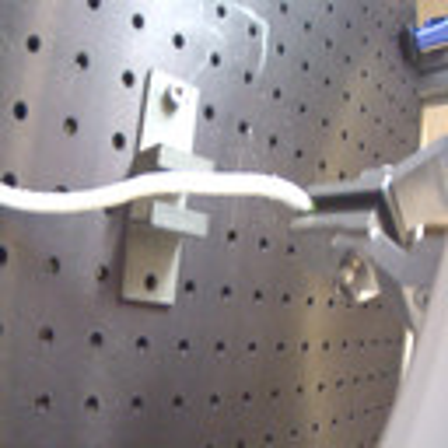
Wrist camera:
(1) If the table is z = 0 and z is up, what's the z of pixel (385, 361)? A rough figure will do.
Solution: Pixel (385, 361) is 0 millimeters above the table.
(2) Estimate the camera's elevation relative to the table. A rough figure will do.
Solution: The camera is 175 millimeters above the table.
